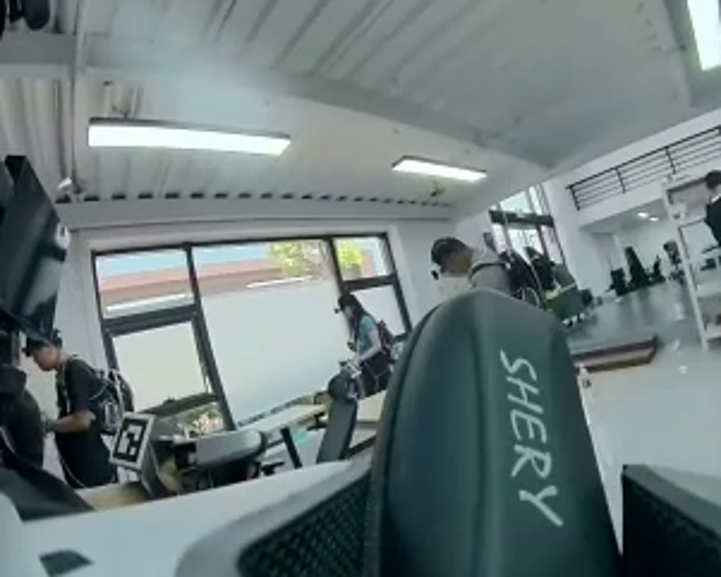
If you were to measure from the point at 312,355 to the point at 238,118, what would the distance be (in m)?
2.75

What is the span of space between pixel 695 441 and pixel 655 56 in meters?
3.18

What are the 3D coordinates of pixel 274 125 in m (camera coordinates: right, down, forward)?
(-0.707, -1.225, 2.781)

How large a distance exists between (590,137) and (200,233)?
4.65 meters

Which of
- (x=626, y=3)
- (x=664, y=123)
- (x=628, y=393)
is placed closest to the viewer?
(x=626, y=3)

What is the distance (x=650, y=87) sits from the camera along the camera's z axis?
2.56m

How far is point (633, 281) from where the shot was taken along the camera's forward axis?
535.5 centimetres

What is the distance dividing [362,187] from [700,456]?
13.898ft

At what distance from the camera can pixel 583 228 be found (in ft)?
19.76

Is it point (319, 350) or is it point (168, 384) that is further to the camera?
point (319, 350)

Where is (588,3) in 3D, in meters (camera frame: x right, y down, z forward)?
(1.297, -1.893, 1.653)

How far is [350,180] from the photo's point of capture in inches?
162.80

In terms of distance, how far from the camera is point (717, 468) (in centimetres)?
118.1

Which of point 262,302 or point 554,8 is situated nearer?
point 554,8

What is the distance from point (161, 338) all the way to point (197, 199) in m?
1.40

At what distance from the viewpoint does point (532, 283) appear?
2060 millimetres

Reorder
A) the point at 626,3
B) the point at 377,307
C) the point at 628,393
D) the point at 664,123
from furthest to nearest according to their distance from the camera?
the point at 377,307 → the point at 664,123 → the point at 628,393 → the point at 626,3

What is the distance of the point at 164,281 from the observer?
3846 mm

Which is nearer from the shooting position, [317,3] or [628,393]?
[317,3]

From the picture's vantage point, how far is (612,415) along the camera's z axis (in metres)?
2.40

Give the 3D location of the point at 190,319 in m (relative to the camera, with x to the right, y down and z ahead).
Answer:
(-1.770, 0.312, 3.888)

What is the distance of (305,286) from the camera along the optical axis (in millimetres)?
4624

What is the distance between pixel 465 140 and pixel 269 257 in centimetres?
258.9
